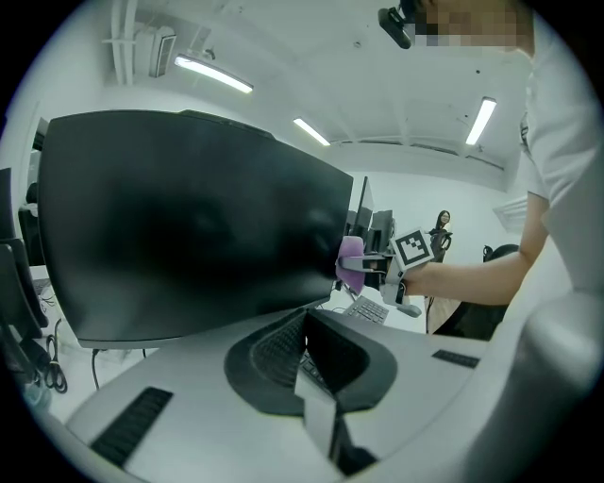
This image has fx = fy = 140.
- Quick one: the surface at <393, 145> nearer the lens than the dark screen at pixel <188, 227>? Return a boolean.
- false
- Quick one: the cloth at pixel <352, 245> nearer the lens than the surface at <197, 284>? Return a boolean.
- false
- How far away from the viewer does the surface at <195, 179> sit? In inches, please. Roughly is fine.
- 5 inches, roughly.
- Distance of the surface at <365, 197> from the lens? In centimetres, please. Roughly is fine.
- About 42 centimetres from the camera.
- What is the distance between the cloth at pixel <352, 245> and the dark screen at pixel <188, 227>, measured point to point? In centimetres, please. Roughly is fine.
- 32 centimetres
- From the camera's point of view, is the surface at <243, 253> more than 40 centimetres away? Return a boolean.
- false
